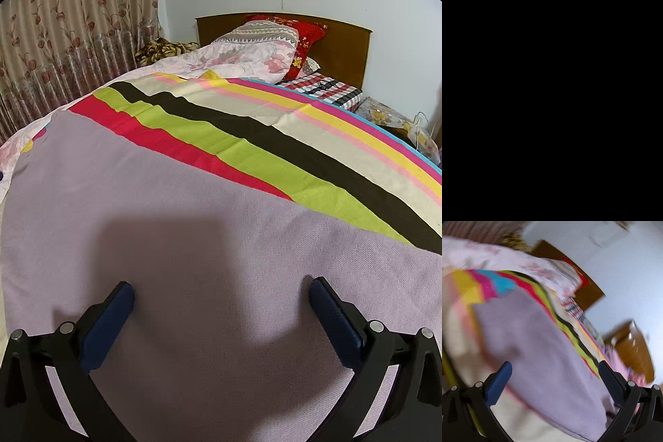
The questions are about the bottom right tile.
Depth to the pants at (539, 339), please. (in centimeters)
Maybe 19.6 cm.
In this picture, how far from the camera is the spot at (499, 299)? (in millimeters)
Around 182 mm.
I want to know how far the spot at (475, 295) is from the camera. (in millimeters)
About 148 mm.
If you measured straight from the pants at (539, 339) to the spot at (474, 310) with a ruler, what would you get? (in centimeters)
roughly 13.1 cm
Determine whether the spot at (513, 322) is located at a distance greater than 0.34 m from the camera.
nope
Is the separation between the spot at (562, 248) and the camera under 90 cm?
nope
